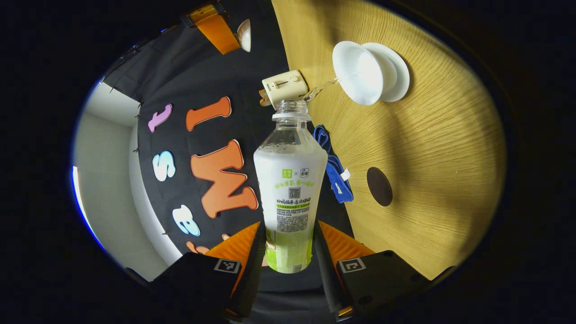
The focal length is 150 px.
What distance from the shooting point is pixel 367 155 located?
0.313 m

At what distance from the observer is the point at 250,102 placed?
0.602 meters

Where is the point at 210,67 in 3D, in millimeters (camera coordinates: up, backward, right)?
(558, -494, -397)

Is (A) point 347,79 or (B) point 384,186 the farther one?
(B) point 384,186

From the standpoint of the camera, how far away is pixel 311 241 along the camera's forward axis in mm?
125

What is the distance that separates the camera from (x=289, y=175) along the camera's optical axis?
0.298ft

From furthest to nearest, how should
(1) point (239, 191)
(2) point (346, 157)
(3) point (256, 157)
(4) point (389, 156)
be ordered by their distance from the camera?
1. (1) point (239, 191)
2. (2) point (346, 157)
3. (4) point (389, 156)
4. (3) point (256, 157)

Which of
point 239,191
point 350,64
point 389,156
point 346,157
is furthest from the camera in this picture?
point 239,191

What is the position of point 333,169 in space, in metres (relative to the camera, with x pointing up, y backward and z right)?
(-0.027, -0.567, 0.186)

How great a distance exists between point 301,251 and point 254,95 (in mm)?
683

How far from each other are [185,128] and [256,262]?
844 millimetres

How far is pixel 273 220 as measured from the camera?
107mm

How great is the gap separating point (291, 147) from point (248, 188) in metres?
0.560

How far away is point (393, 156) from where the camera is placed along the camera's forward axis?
0.216 meters

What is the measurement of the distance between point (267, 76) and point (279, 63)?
103 millimetres

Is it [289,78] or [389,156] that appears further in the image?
[289,78]

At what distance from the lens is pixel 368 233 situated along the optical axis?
411mm

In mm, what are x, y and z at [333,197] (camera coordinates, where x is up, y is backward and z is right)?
(-174, -609, 205)

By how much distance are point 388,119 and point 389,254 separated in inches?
9.00

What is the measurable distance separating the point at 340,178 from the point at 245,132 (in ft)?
1.543

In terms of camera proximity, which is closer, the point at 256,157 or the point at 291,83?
the point at 256,157

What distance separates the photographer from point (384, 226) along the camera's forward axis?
30.3 centimetres

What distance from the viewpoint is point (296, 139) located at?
0.098 meters
